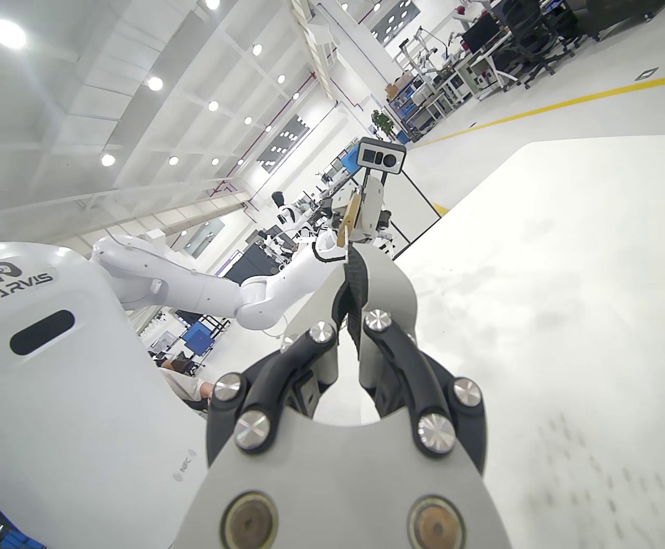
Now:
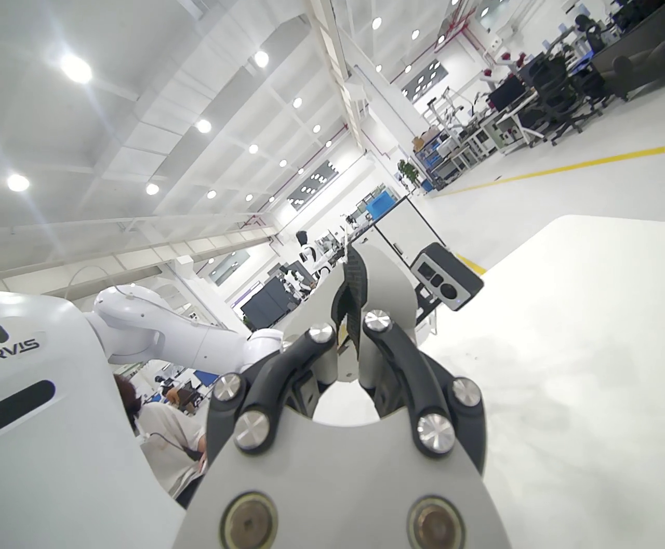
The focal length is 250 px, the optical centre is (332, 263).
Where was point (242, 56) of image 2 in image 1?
[189, 1]
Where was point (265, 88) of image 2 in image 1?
[219, 35]
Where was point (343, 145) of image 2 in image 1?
[311, 96]
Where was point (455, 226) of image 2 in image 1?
[430, 177]
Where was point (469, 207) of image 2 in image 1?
[443, 156]
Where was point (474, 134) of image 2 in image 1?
[449, 79]
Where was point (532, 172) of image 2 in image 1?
[504, 116]
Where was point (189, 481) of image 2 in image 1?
hidden
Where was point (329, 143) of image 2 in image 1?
[296, 95]
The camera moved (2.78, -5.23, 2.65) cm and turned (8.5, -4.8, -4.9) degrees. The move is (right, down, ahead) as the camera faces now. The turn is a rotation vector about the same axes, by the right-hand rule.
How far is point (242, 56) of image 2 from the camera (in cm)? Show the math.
Same point in image 1: (189, 1)
Lens distortion: too large to triangulate
Estimated depth ≈ 298.5 cm
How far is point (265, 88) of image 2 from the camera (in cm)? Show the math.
Same point in image 1: (219, 35)
Lens distortion: too large to triangulate
Estimated depth ≈ 381.3 cm
